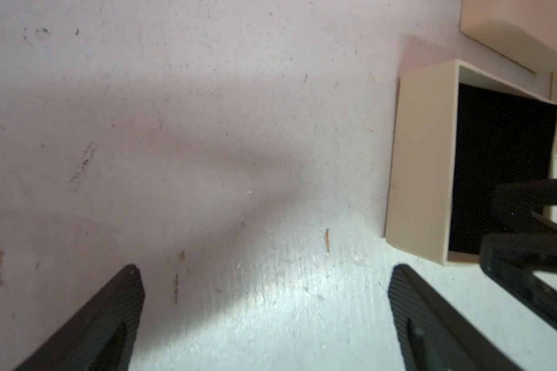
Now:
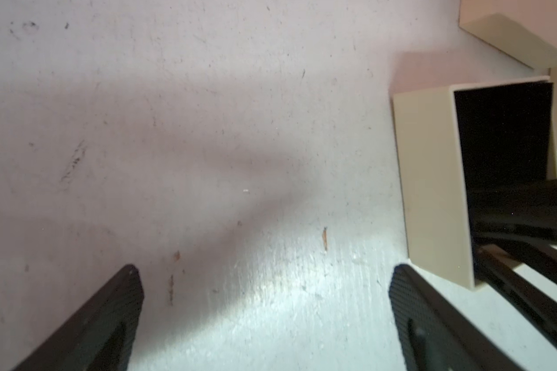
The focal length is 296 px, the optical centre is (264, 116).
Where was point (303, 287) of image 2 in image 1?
[306, 288]
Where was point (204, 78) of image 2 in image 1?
[209, 82]
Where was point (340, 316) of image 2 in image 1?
[342, 318]
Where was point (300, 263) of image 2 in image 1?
[302, 264]
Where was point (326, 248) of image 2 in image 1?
[328, 249]
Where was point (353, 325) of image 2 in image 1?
[355, 327]
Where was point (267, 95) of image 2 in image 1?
[270, 99]
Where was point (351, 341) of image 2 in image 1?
[353, 343]
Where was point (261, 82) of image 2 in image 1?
[264, 86]
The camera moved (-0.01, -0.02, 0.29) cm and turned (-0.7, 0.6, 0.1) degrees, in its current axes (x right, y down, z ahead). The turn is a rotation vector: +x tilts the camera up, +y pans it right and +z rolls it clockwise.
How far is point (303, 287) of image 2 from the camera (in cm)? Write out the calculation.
Match in image 1: (306, 288)
Lens distortion: small, but non-square pixels can throw off triangulation
Depth by eye ≈ 13.0 cm
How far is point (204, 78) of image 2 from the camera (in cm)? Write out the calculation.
Match in image 1: (209, 82)
Lens distortion: small
With the camera's turn undone = (209, 82) rotated by (0.7, -0.6, -0.1) degrees = (206, 78)
Parallax in x = 206 - 204 = 2 px, too small to triangulate
Depth by eye ≈ 11.8 cm
